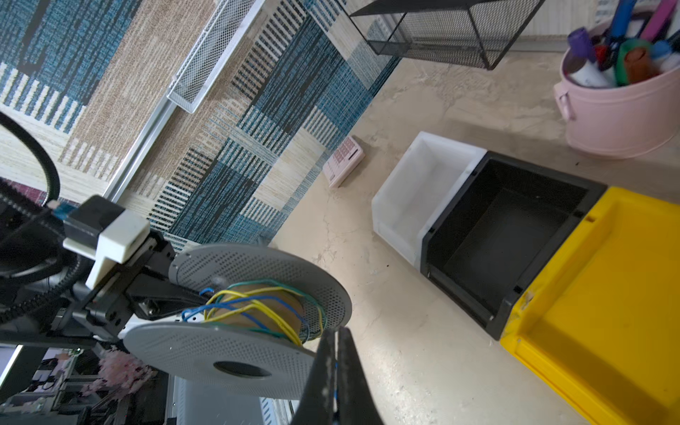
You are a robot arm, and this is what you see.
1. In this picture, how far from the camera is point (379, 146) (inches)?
23.3 in, roughly.
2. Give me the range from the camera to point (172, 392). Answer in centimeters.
About 80.2 cm from the camera.
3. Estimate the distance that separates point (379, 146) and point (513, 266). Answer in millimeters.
Around 374 mm, point to point.
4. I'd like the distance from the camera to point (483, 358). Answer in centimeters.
Estimated at 30.0 cm.
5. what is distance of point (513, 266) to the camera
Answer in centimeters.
Its depth is about 31.4 cm.
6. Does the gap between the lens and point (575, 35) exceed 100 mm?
yes
